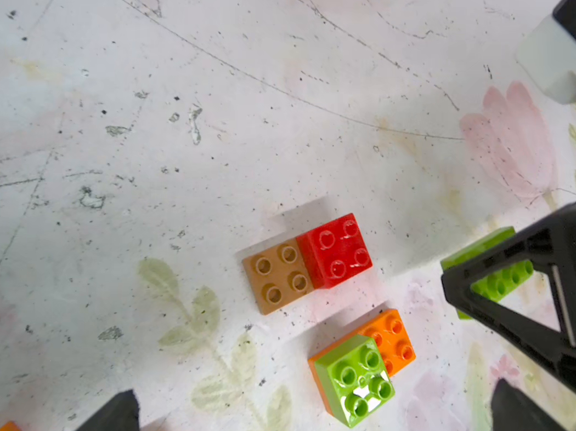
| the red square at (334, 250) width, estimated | 3.5 cm |
